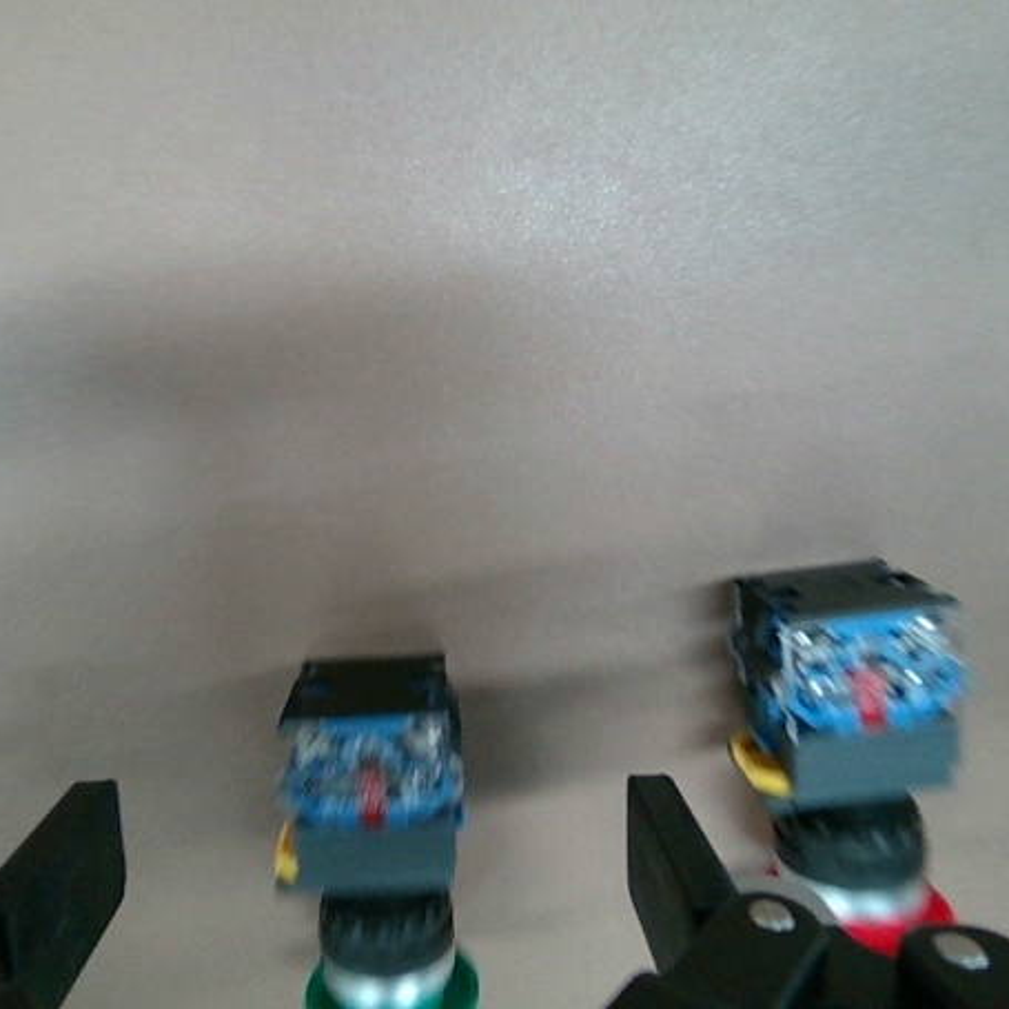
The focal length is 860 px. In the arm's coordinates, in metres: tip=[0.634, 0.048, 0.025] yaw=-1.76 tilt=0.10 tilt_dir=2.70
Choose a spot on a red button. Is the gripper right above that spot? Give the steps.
Red button: pixel (881, 921)
Spot straight below the gripper: (374, 792)
Gap right in the picture: about 0.099 m
Gap up in the picture: about -0.029 m
Picture right, in the arm's axes = (cos(yaw), sin(yaw)) = (cos(-1.76), sin(-1.76)) = (-0.188, -0.982)
Picture up, in the arm's axes = (-sin(yaw), cos(yaw)) = (0.982, -0.188)
Move = gap right * picture right + gap up * picture up = 0.099 * (-0.188, -0.982) + (-0.029) * (0.982, -0.188) = (-0.047, -0.092) m
Goal = tip + move = (0.634, 0.048) + (-0.047, -0.092) = (0.587, -0.044) m
Length of the move = sqrt((-0.047)^2 + (-0.092)^2) = 0.103 m
Lined up (within 0.02 m)? 0.103 >= 0.02, so no
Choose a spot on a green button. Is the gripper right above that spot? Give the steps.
Green button: pixel (375, 830)
Spot straight below the gripper: (374, 792)
Gap right in the picture: about 0.000 m
Gap up in the picture: about -0.007 m
Picture right, in the arm's axes = (cos(yaw), sin(yaw)) = (cos(-1.76), sin(-1.76)) = (-0.188, -0.982)
Picture up, in the arm's axes = (-sin(yaw), cos(yaw)) = (0.982, -0.188)
Move = gap right * picture right + gap up * picture up = 0.000 * (-0.188, -0.982) + (-0.007) * (0.982, -0.188) = (-0.007, 0.001) m
Goal = tip + move = (0.634, 0.048) + (-0.007, 0.001) = (0.627, 0.049) m
Length of the move = sqrt((-0.007)^2 + 0.001^2) = 0.007 m
Lined up (within 0.02 m)? 0.007 < 0.02, so yes
